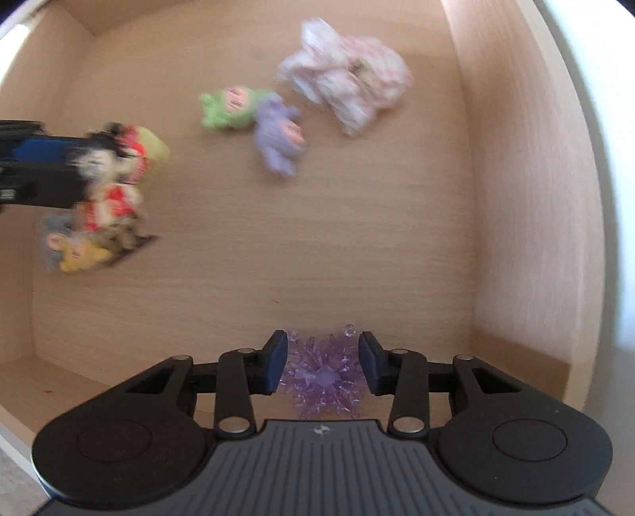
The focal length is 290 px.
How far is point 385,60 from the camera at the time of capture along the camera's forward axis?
0.463ft

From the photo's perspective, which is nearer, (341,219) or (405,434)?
(405,434)

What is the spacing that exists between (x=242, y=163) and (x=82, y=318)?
177 mm

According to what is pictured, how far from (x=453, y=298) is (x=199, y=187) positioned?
16.7 centimetres

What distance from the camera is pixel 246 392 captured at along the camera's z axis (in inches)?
2.76

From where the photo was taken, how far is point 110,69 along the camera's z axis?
0.177 meters

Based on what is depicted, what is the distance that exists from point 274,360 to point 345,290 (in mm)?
69

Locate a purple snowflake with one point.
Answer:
(324, 377)

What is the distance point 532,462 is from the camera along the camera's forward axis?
36 millimetres

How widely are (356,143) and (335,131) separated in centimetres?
1.4

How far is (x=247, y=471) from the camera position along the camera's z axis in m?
0.042

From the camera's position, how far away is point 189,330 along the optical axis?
0.558ft

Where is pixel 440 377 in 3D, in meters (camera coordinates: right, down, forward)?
(0.038, 0.035, 0.083)

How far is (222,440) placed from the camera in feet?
0.168

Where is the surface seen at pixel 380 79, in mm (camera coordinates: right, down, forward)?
(36, -109, 143)

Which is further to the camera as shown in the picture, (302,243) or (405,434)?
(302,243)

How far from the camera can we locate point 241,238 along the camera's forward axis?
0.167 meters
